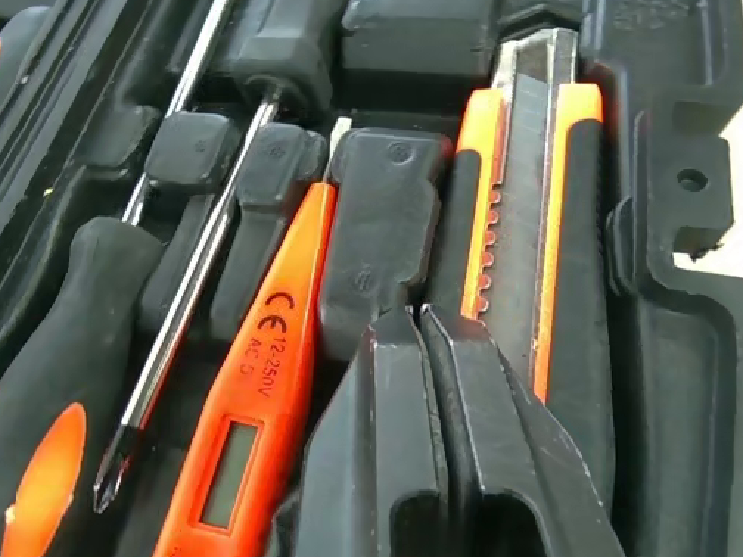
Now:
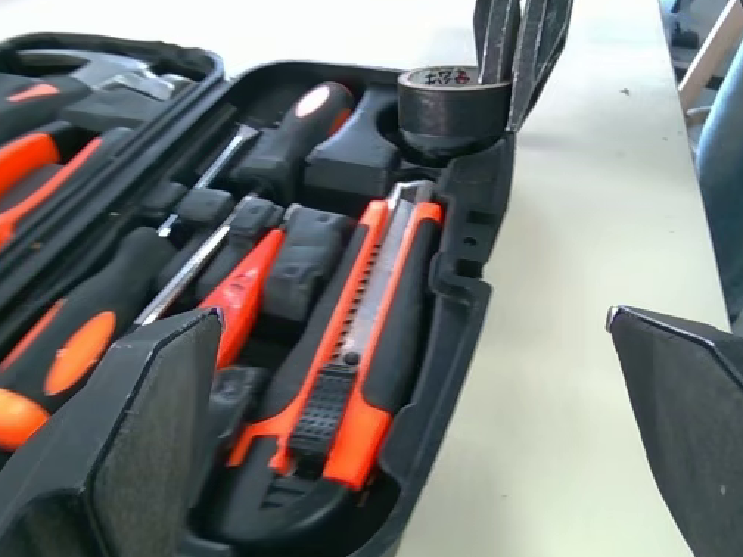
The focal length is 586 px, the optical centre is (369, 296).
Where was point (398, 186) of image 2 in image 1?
[510, 48]
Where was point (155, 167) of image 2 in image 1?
[95, 83]
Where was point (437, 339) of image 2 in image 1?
[661, 411]
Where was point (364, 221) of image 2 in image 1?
[468, 143]
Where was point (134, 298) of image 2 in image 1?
[111, 355]
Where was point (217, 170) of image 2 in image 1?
[199, 68]
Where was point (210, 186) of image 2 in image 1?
[193, 105]
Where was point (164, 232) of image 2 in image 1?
[135, 215]
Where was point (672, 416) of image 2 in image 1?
on the gripper
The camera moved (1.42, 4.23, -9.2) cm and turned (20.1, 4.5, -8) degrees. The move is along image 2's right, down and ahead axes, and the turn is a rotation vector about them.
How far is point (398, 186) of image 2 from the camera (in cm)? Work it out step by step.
Same point in image 1: (510, 48)
Lens distortion: small
With the camera's turn undone = (510, 48) rotated by (-20.1, -4.5, 8) degrees = (470, 285)
Parallax in y = 285 − 186 = 99 px
Pixels from centre = 285 − 296 = -11 px
Depth = (focal length × move down − pixels from centre × move ahead) / parallax = (586 × 4.23 − (-11) × (-9.2)) / 99 = (2478.78 − 101.2) / 99 = 2377.58 / 99 = 24.0 cm
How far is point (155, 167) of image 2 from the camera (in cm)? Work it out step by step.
Same point in image 1: (95, 83)
Lens distortion: small
With the camera's turn undone = (95, 83) rotated by (-20.1, -4.5, 8) degrees = (77, 256)
Parallax in y = 256 − 167 = 89 px
Pixels from centre = 256 − 296 = -40 px
Depth = (focal length × move down − pixels from centre × move ahead) / parallax = (586 × 4.23 − (-40) × (-9.2)) / 89 = (2478.78 − 368) / 89 = 2110.78 / 89 = 23.7 cm
